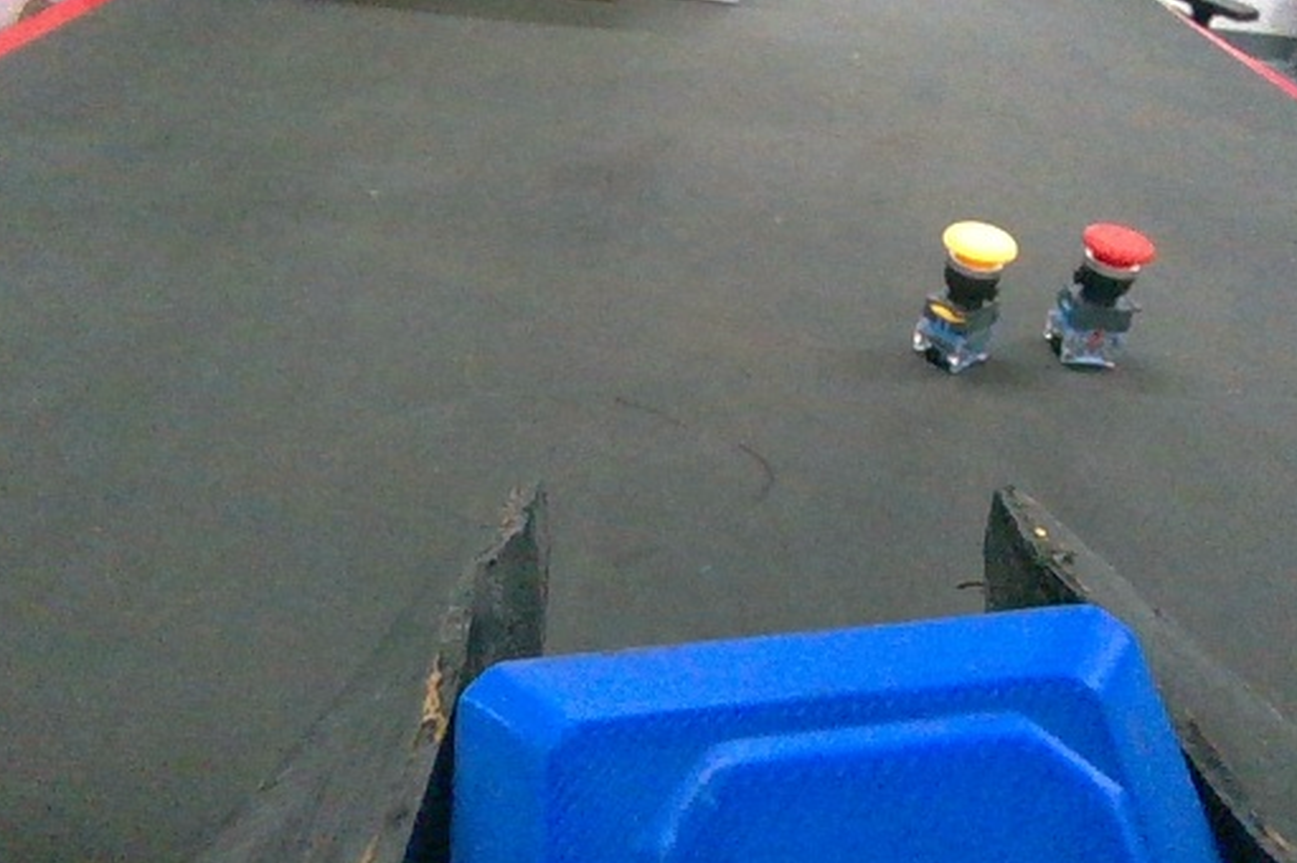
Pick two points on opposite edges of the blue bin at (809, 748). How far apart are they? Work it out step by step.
Actual size ≈ 4.8 cm
Opposite edges: (458, 748), (1178, 748)
Size in the image = 1178 − 458 = 720 px
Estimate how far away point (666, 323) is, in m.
0.604
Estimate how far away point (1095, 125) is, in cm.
99.2
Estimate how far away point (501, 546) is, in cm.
12.8
